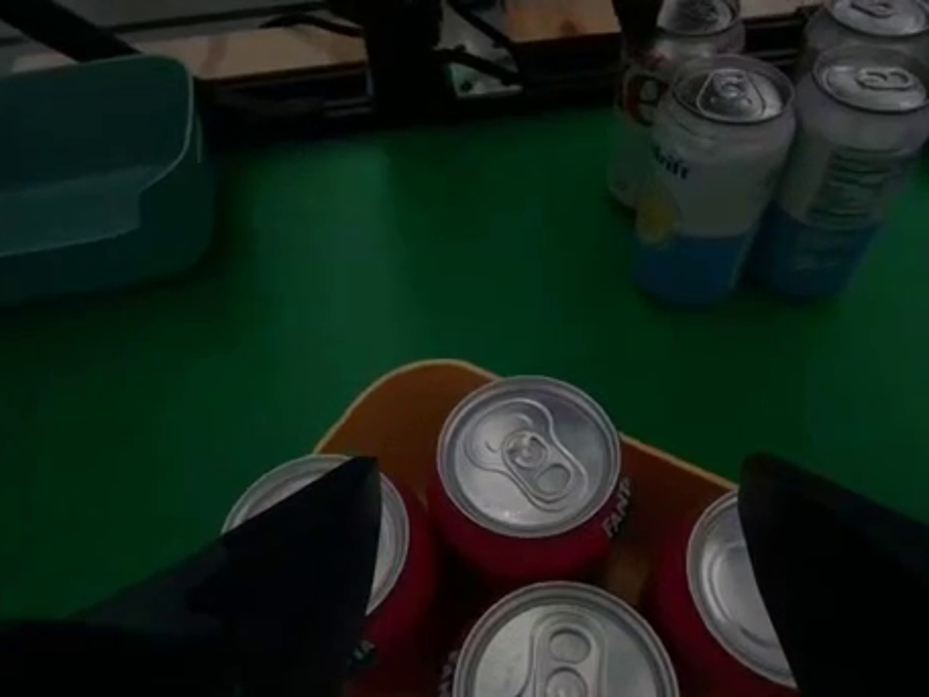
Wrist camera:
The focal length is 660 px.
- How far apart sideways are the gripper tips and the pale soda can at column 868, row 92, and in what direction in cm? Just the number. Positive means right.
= 16.6
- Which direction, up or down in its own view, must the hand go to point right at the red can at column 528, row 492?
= down
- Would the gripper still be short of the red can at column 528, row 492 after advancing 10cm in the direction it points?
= Nope
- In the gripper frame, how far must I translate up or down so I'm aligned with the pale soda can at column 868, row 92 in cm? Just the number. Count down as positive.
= -6.9
